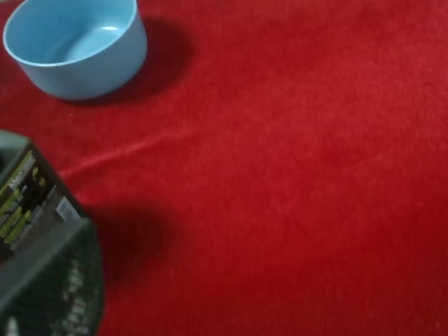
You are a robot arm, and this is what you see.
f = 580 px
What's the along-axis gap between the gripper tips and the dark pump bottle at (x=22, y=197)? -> 212 mm forward.
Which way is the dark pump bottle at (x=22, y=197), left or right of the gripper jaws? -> Should be left.
